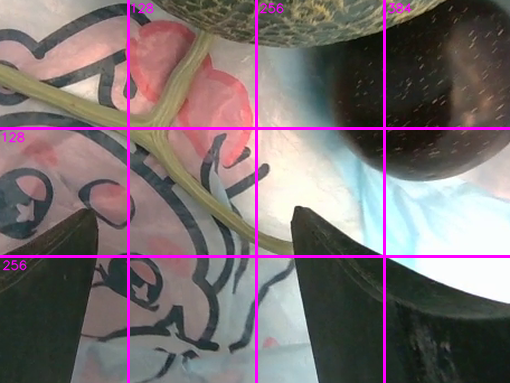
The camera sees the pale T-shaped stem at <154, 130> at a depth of 0.15 meters.
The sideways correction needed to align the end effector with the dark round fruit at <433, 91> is 0.07 meters right.
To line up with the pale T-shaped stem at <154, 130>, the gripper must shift left.
